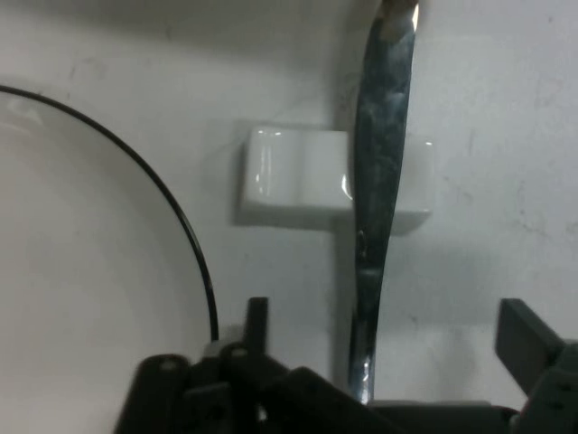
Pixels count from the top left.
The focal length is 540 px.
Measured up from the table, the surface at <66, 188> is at 0 cm.
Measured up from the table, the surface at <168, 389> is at 9 cm.
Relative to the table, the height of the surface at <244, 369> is 8 cm.
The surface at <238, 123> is 0 cm above the table.
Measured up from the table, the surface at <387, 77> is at 2 cm.
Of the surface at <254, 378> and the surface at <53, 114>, the surface at <53, 114> is lower.
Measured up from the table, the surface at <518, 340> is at 5 cm.
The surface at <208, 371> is 8 cm above the table.
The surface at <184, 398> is 9 cm above the table.
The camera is 21 cm above the table.
